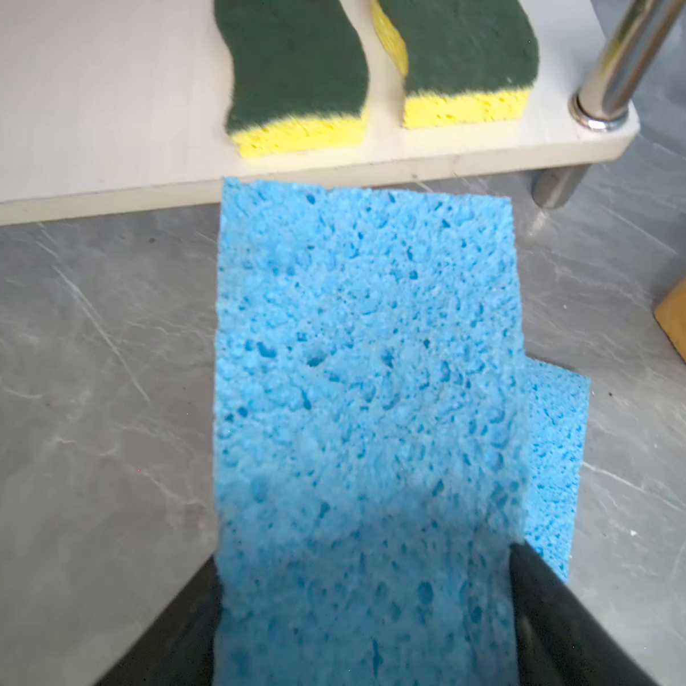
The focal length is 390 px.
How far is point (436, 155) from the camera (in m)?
0.199
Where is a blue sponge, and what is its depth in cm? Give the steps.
Pixel: (371, 453)
Endpoints: (214, 433), (526, 433)
Apparent span = 526 - 214 = 312 px
Real span ≈ 7.3 cm
Depth = focal length × real span / apparent span = 390 × 7.3 / 312 = 9.1 cm
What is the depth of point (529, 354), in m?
0.233
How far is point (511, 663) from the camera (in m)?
0.081
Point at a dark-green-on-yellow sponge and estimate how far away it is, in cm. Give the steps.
Pixel: (294, 46)
Endpoints: (234, 78), (366, 65)
Apparent span = √((366 - 234)² + (78 - 65)²) = 133 px
Real span ≈ 6.4 cm
Depth = focal length × real span / apparent span = 390 × 6.4 / 133 = 18.8 cm
